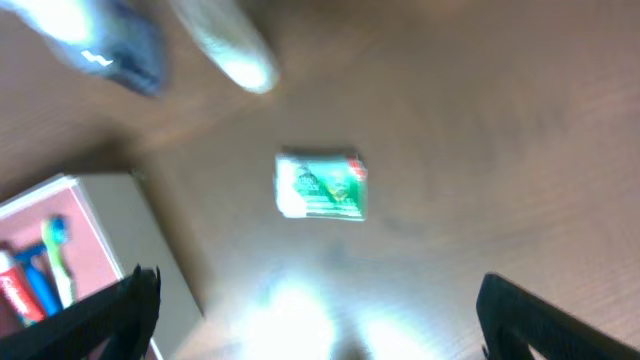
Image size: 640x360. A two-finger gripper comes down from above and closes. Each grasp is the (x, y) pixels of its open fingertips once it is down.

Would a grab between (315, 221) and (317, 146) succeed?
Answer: Yes

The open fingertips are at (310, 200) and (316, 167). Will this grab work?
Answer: No

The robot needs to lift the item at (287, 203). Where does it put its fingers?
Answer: [[320, 220], [321, 150]]

